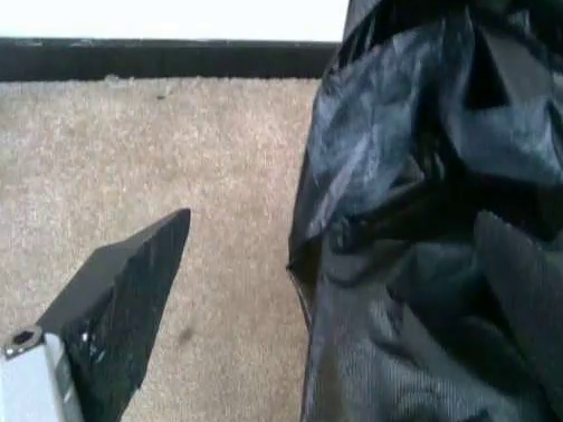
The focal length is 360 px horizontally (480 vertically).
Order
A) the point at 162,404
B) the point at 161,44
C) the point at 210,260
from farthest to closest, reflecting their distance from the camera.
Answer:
the point at 161,44
the point at 210,260
the point at 162,404

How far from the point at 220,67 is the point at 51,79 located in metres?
0.242

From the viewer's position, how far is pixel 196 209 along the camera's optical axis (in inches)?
19.14

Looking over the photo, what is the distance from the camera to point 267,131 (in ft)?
1.816

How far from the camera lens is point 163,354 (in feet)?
1.337

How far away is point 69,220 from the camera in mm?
461

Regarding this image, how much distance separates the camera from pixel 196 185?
1.645ft

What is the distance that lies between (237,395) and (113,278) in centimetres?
34.2

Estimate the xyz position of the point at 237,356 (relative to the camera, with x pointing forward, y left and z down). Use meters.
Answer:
(0.416, 0.050, 0.127)

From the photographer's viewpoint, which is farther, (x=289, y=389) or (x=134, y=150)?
(x=134, y=150)

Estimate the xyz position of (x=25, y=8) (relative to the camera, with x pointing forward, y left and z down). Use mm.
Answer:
(475, 324, -192)

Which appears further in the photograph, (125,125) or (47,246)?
(125,125)

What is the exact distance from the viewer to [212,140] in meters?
0.534

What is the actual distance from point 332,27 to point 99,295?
1.758ft

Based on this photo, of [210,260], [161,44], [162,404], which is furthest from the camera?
[161,44]

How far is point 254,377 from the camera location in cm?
40.8

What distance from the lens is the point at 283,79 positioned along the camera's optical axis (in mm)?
599

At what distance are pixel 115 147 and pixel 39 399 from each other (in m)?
0.490

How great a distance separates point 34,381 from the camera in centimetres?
6.7

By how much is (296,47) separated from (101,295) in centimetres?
53.2

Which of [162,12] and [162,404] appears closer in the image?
[162,404]

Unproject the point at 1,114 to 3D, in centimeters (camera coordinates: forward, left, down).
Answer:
(51.1, 38.2, -9.9)
